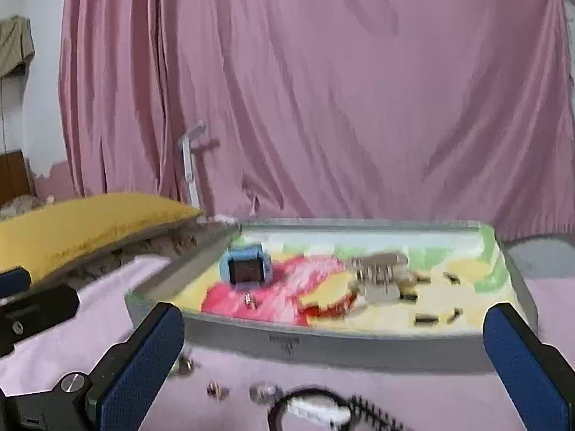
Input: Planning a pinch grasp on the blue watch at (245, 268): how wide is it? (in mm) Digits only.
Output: 56
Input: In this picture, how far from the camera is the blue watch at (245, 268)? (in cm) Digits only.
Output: 36.1
